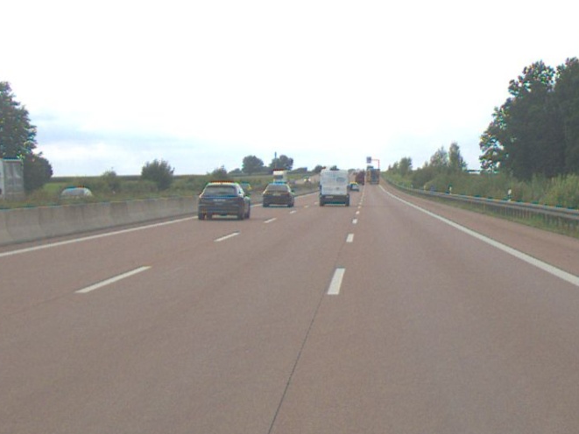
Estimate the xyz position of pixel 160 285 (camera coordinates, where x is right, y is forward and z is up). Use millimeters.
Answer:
(-1889, 21288, -964)

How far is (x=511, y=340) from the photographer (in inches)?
544

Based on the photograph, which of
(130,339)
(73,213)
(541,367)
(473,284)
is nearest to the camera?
(541,367)

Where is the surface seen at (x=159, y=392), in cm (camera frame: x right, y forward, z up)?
(-94, 1057, -123)

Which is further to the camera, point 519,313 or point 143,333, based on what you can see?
point 519,313

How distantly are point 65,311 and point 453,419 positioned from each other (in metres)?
8.57

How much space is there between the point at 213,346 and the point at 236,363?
1.23 metres

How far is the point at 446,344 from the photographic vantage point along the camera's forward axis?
44.9ft

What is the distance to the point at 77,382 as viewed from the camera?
11051 millimetres

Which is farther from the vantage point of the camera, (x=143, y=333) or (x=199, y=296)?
(x=199, y=296)

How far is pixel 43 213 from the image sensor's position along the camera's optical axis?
38.9 m

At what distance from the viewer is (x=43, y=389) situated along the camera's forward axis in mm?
10740

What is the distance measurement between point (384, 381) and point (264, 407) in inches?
60.0

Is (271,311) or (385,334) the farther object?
(271,311)

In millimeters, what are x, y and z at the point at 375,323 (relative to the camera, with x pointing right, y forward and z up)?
(957, 15695, -1122)

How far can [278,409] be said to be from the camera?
9750 mm

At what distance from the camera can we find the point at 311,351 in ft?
42.9

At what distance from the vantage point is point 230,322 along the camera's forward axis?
620 inches

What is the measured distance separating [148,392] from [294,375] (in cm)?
142

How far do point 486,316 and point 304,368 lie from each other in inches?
199

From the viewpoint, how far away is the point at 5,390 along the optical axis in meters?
10.7

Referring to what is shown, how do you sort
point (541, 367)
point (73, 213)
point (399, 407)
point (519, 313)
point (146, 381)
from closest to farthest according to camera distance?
point (399, 407) < point (146, 381) < point (541, 367) < point (519, 313) < point (73, 213)

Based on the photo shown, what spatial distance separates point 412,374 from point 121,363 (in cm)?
257
